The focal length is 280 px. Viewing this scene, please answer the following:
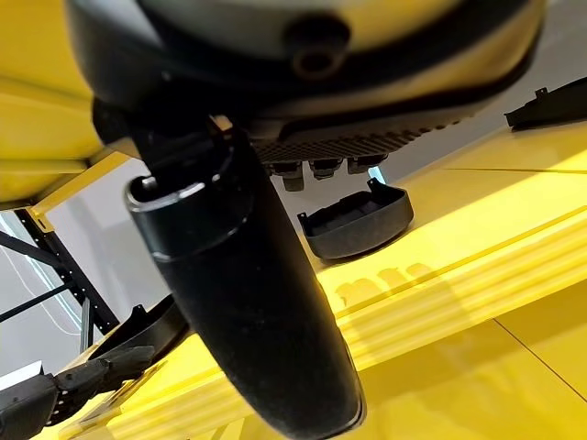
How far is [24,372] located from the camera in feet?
0.907

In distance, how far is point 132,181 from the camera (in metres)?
0.063

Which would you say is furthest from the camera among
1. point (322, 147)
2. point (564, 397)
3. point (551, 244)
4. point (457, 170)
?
point (457, 170)

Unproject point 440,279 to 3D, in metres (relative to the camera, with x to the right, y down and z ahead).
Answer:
(0.119, 0.041, 0.224)

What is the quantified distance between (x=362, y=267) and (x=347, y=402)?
0.233 m

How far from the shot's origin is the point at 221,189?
62mm

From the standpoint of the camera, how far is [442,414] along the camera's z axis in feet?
1.121

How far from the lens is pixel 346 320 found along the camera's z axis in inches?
9.37

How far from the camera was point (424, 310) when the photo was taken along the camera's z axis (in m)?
0.224

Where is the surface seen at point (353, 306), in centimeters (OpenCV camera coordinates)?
(5.3, 6.9, 24.5)

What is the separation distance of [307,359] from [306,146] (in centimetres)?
5.9

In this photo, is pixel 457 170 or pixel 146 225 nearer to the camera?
pixel 146 225

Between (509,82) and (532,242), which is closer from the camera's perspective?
(509,82)

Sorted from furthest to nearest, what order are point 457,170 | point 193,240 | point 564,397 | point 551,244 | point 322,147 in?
point 457,170 → point 564,397 → point 551,244 → point 322,147 → point 193,240

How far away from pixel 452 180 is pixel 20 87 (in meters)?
0.610

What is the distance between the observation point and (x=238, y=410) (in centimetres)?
26.2

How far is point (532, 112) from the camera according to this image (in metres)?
0.458

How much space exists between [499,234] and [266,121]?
249mm

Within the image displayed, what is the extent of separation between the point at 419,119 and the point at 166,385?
32.8 cm

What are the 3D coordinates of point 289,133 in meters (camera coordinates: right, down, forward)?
(-0.001, -0.024, 0.069)

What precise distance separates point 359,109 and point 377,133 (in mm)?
14

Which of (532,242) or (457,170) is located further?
(457,170)

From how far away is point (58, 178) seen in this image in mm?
630
